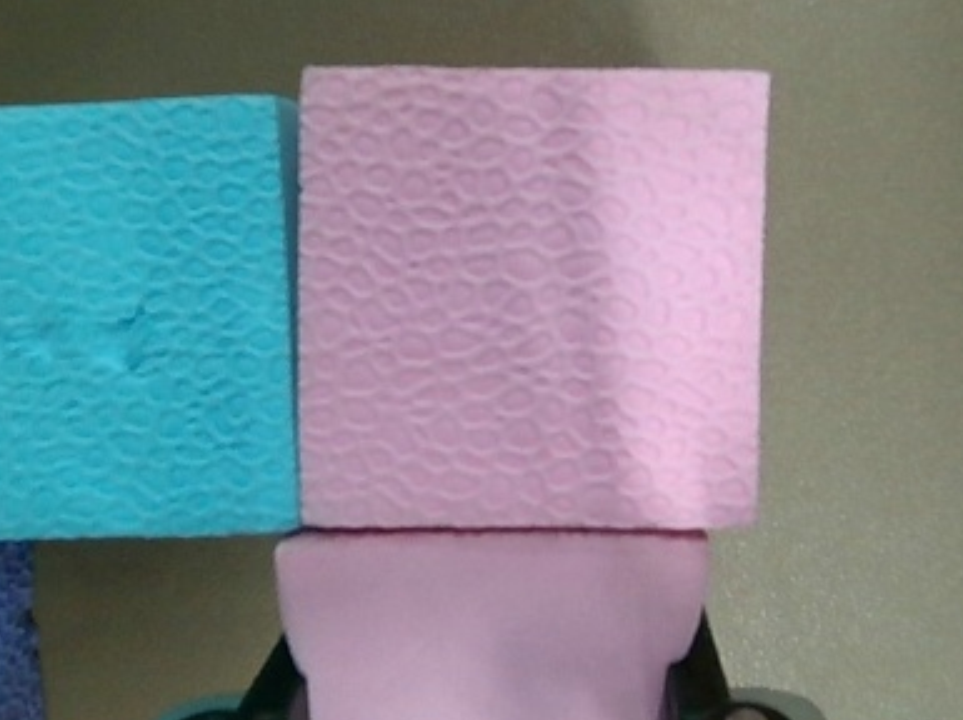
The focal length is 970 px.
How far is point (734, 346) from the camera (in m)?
0.125
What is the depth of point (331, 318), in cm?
12.6
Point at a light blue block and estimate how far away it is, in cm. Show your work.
Pixel: (73, 271)
Opposite edges: (66, 106), (84, 536)
Span in the image = √((84 − 66)² + (536 − 106)²) = 430 px
True span ≈ 5.7 cm
Distance from the camera = focal length × true span / span in the image = 970 × 5.7 / 430 = 12.9 cm
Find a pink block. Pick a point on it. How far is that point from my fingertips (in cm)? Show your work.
Where the fingertips would meet: at (502, 633), depth ≈ 16.4 cm
Pink block: at (529, 241), depth ≈ 12.4 cm
Forward = object depth − fingertip depth = 12.4 − 16.4 = -4.0 cm
Right of the fingertips ≈ 0.6 cm
Down from the fingertips ≈ -6.5 cm
Straight-line distance = √(forward² + right² + down²) = √((-4.0)² + 0.6² + (-6.5)²) = 7.7 cm
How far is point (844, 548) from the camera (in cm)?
18.9
